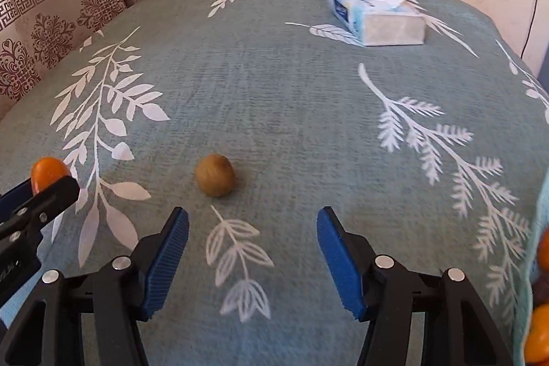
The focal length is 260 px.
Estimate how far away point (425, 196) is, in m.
0.142
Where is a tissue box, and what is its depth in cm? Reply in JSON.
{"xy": [376, 12], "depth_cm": 22.7}
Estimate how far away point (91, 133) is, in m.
0.232
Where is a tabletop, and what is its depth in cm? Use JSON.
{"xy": [296, 107], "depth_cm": 21.1}
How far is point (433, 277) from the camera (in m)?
0.066
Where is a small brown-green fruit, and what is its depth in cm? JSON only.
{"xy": [215, 181], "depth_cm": 15.6}
